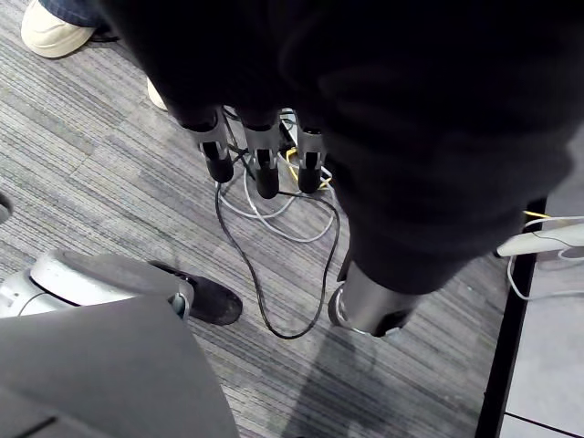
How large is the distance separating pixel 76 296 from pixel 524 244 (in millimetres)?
953

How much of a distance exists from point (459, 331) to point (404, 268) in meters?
0.731

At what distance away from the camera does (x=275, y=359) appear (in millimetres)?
536

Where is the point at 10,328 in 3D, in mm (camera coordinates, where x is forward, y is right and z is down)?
(95, -101, 34)

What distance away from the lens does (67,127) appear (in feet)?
1.639

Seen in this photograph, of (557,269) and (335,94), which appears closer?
(335,94)

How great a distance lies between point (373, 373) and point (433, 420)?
179mm

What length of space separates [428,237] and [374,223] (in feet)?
0.046

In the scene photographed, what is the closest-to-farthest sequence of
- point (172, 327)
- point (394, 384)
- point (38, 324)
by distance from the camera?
point (38, 324) → point (172, 327) → point (394, 384)

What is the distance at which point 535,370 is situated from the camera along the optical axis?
0.636 m

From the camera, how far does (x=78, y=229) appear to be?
0.479 meters

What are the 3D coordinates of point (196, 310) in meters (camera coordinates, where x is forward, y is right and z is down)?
(0.503, -0.188, 0.149)

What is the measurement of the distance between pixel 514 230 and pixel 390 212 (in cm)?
3.3

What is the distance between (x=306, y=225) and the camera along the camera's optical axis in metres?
0.613

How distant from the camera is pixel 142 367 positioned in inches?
4.57

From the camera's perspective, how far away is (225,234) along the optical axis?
0.553 m

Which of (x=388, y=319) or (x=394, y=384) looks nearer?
(x=388, y=319)

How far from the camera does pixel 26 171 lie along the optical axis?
0.466m

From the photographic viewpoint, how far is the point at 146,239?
0.507 metres

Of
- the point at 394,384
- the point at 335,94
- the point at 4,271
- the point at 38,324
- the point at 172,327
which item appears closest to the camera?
the point at 335,94

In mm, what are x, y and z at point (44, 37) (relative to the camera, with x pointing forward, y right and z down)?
(497, -471, -353)

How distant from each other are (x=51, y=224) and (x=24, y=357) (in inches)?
20.09

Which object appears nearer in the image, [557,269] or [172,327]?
[172,327]
